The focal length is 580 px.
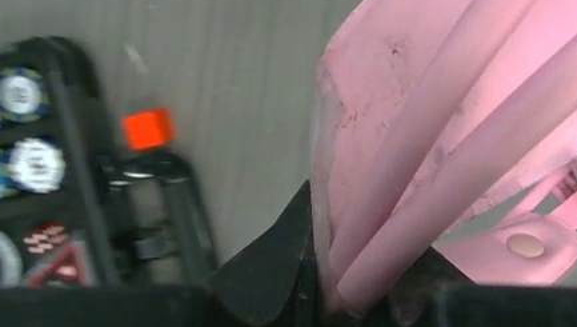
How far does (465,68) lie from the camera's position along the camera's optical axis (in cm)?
8.3

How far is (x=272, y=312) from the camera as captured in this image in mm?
68

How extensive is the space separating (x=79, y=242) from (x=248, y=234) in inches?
4.82

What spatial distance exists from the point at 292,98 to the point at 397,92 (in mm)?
336

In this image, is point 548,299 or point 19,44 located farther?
point 19,44

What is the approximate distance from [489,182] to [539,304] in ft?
0.16

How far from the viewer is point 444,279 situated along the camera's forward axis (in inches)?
3.30

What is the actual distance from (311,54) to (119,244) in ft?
0.65

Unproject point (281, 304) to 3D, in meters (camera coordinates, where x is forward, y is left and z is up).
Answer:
(0.073, 0.001, -0.017)

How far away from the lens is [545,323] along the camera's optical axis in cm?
3.3

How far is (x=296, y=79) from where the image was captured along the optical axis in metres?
0.43

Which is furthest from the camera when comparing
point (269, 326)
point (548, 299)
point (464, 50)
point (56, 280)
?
point (56, 280)

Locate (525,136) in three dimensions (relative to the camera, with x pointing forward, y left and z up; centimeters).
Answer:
(7.8, -3.3, 0.4)

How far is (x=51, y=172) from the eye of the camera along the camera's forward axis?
1.422 ft

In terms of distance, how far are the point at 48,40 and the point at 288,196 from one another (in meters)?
0.20

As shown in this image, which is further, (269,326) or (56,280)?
(56,280)

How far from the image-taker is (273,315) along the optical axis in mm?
67

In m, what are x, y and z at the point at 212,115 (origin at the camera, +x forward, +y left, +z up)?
(0.449, 0.057, 0.037)

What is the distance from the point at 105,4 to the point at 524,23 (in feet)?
1.37

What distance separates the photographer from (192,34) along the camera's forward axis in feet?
1.44

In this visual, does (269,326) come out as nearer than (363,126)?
Yes

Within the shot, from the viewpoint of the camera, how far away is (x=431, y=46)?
3.72 inches

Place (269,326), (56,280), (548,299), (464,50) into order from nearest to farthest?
(548,299), (269,326), (464,50), (56,280)
